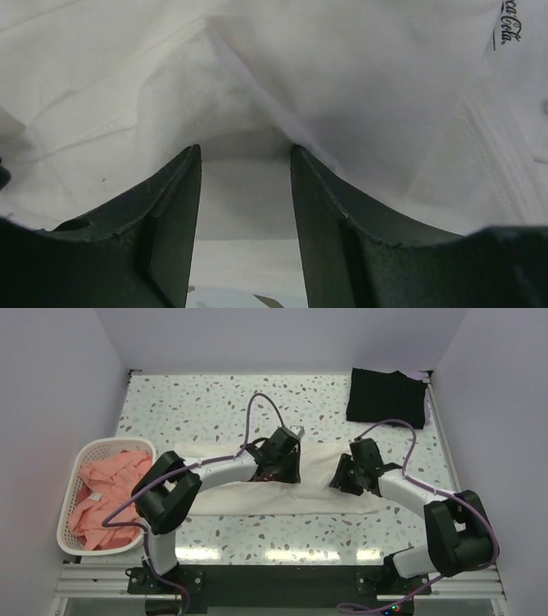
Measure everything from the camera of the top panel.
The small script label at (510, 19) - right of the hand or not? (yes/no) yes
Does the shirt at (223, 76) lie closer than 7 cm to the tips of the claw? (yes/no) yes
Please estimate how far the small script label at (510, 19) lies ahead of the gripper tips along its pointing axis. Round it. ~0.01 m
